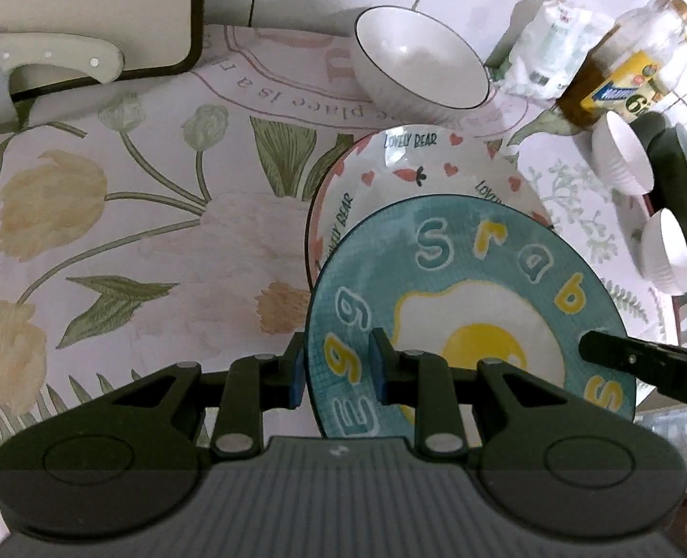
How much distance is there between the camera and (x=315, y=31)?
27.6 cm

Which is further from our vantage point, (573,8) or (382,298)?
(573,8)

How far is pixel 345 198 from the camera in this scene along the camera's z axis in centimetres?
21.0

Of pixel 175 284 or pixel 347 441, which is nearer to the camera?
pixel 347 441

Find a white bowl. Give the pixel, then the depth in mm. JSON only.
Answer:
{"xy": [422, 58], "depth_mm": 263}

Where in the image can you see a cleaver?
[29, 50]

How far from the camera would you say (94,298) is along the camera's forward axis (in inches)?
6.92

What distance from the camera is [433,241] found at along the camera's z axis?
19.8 cm

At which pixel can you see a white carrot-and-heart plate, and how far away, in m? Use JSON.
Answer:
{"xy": [409, 161], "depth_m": 0.235}

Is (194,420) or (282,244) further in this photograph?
(282,244)

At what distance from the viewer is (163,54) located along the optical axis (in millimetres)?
200

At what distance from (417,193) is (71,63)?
266 mm

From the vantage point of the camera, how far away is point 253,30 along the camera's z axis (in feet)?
0.811

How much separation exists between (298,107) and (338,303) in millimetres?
166

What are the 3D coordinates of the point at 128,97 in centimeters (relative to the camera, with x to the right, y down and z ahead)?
(-15.8, -13.0, 20.3)

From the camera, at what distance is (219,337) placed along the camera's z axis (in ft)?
0.644

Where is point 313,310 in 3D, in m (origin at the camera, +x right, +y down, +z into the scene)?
(-0.012, 0.013, 0.145)

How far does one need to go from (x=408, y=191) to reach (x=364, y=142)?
0.052 m

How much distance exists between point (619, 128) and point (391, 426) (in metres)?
0.488

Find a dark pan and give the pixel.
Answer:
(682, 181)

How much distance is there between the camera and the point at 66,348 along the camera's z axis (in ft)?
0.536
